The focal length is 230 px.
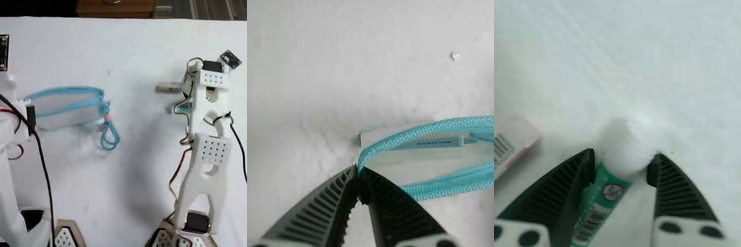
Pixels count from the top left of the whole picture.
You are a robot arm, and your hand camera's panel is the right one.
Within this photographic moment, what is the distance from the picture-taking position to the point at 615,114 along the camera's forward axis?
0.131 metres

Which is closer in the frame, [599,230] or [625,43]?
[625,43]

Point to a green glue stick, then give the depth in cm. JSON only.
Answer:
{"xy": [616, 172], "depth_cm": 12.2}

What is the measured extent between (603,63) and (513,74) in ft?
0.166

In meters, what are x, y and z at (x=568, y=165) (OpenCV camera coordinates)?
(-0.024, 0.021, 0.114)

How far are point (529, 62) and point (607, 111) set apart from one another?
50 mm

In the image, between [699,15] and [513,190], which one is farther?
[513,190]

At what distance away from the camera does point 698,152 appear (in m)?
0.134

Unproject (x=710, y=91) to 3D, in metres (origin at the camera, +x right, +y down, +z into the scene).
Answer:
(0.047, -0.016, 0.122)

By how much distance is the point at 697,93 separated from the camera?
0.406 feet

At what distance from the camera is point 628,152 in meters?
0.121

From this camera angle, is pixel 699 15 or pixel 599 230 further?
pixel 599 230

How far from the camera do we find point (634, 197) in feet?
0.493

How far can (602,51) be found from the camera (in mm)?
118

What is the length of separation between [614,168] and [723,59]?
0.076 metres

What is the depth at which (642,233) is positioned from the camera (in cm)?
16.0

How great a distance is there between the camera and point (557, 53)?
11.8cm
